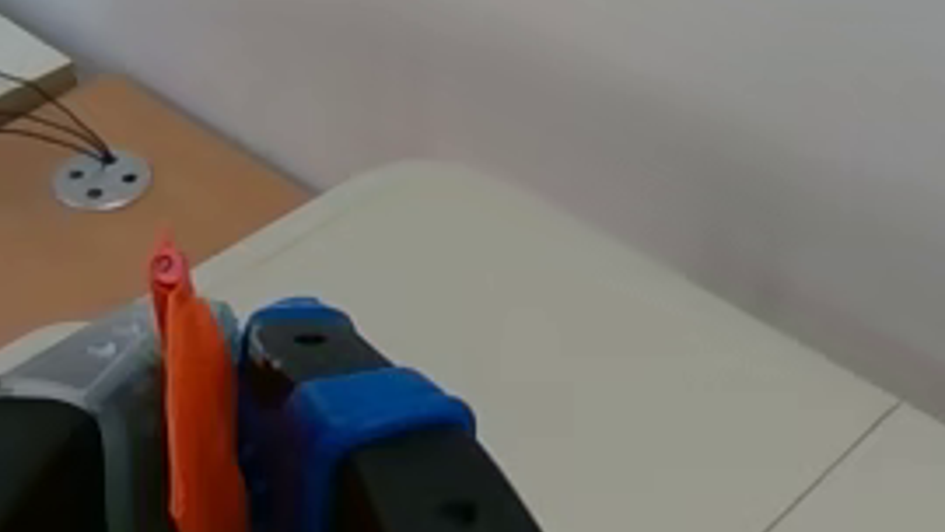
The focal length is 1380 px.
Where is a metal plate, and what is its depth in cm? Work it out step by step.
Position in the image: (89, 183)
Edge pixels: (54, 188), (151, 180)
Size in the image = √((151 - 54)² + (188 - 180)²) = 97 px
True size ≈ 7.4 cm
Distance = focal length × true size / size in the image = 1380 × 7.4 / 97 = 105.3 cm
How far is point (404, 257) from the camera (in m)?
0.635
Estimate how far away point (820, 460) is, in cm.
54.2
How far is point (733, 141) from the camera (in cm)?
73.8
